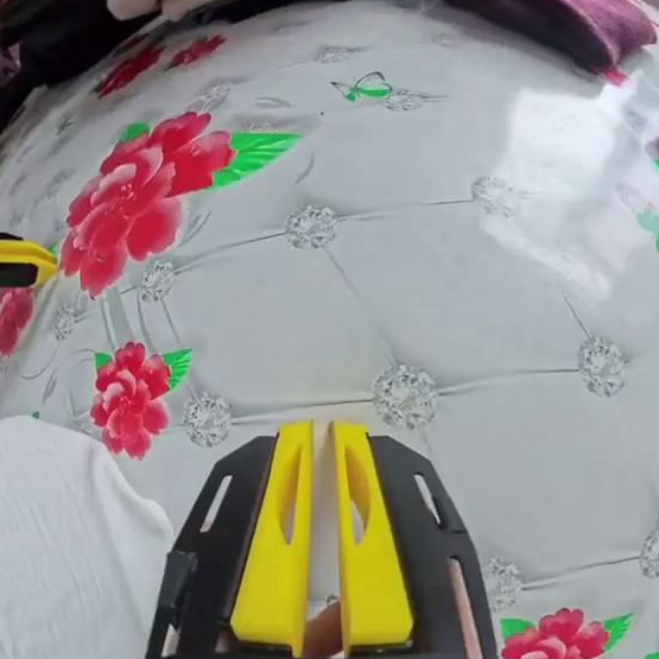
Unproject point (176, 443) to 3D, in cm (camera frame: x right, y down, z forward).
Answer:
(-6.0, 4.1, 11.5)

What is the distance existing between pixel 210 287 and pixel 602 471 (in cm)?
16.0

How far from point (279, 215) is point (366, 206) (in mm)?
35

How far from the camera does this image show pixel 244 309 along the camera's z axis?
12.7 centimetres

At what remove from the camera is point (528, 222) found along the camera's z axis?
11.7cm

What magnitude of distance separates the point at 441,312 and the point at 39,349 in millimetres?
207

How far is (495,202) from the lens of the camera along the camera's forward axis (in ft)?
0.400

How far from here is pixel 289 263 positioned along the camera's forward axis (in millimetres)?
130

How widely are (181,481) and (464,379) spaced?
0.359 feet

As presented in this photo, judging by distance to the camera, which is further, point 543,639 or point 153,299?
point 153,299

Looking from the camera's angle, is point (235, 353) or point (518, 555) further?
point (235, 353)

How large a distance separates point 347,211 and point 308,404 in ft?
0.250

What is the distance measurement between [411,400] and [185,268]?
0.107 m

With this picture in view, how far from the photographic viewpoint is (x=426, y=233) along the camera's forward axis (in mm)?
123

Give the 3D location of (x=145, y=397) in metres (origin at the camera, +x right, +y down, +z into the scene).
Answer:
(-0.077, 0.024, 0.125)

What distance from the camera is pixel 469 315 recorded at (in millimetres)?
110

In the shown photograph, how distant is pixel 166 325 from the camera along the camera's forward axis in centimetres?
13.3

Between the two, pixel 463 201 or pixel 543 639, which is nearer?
pixel 543 639

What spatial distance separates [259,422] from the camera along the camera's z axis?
112mm

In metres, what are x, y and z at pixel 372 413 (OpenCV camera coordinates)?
(0.014, 0.027, 0.106)

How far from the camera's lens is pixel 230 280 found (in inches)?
5.23
